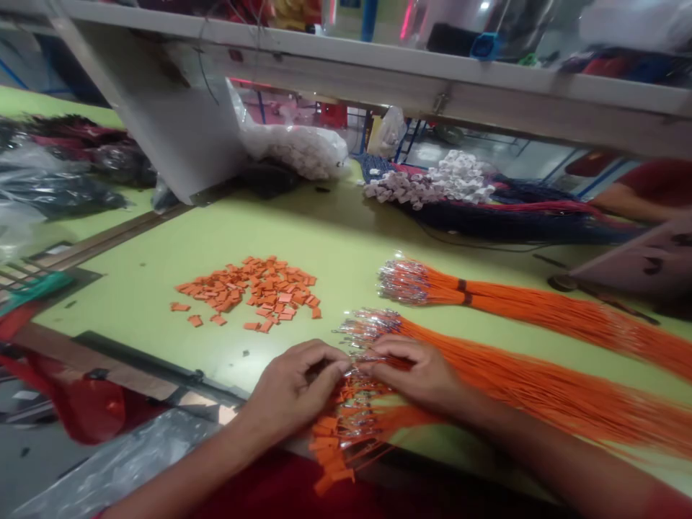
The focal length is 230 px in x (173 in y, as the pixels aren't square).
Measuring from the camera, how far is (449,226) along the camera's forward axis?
563 mm

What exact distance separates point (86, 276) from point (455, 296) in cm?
60.6

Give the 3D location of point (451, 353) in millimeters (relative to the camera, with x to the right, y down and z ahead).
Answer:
(148, 174, 313)

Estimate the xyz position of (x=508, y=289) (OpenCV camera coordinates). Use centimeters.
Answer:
(29.0, 7.1, 39.6)

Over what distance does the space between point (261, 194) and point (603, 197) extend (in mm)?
1139

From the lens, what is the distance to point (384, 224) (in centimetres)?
57.3

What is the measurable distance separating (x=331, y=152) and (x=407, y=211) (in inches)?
11.71

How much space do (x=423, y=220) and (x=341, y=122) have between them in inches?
156.02

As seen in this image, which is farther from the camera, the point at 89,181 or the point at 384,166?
the point at 384,166

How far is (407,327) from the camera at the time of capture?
1.105 ft

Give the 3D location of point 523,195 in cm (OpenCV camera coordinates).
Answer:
(57.6, -27.2, 71.8)

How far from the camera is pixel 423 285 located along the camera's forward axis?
37.5cm

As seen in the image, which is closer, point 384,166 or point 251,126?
point 251,126

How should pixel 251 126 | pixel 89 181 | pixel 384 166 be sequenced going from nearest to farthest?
pixel 89 181 < pixel 251 126 < pixel 384 166

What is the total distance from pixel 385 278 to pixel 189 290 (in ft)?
1.049

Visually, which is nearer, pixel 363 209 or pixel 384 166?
pixel 363 209

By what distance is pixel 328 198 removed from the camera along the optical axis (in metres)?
0.644

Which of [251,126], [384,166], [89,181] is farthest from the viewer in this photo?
[384,166]

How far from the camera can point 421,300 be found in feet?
1.208

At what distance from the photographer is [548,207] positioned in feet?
2.061

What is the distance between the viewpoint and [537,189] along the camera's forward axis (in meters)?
0.663

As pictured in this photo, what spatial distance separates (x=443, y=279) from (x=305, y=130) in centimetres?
60.5

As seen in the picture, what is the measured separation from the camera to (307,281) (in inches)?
15.71
